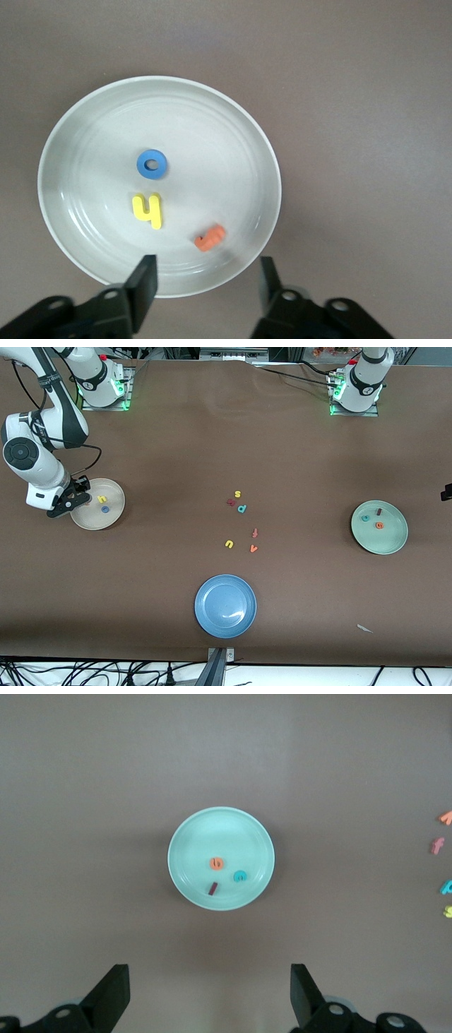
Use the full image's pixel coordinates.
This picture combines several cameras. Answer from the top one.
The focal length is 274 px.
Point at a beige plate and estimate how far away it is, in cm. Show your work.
Pixel: (84, 127)
Opposite edges: (41, 154), (278, 216)
Size in the image = sqrt((278 - 41)**2 + (216 - 154)**2) = 245 px
Real size ~ 19.8 cm
Distance from the camera = focal length * real size / size in the image = 274 * 19.8 / 245 = 22.1 cm
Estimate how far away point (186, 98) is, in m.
0.22
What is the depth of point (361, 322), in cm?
9.6
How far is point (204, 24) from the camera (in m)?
0.21
